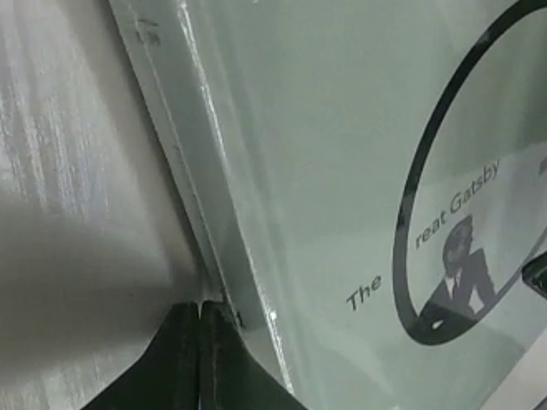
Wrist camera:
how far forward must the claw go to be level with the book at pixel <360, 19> 3 cm
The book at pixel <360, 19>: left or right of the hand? Right
